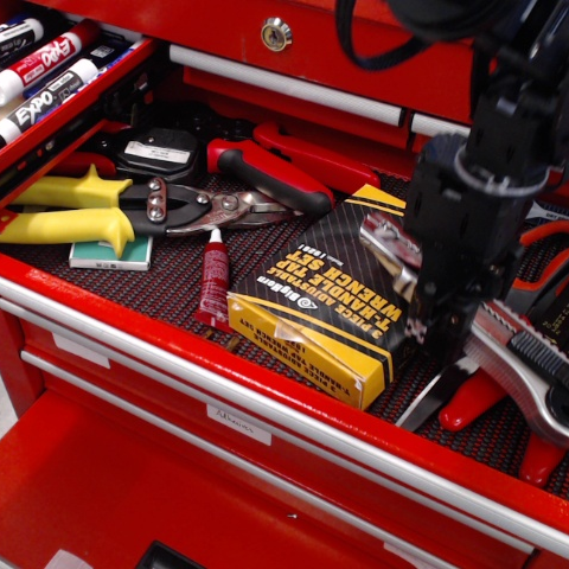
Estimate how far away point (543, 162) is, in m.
0.297
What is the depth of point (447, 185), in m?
0.321
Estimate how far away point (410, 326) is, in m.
0.334
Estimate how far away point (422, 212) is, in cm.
33.9
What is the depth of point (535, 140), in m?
0.285
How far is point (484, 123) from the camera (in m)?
0.297
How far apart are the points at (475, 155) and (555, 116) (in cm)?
4.2
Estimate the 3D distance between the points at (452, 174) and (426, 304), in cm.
5.8
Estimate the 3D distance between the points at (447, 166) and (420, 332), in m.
0.076
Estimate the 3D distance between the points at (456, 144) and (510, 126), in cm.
4.1
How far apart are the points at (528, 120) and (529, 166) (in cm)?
2.4
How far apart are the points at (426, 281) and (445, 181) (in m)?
0.045
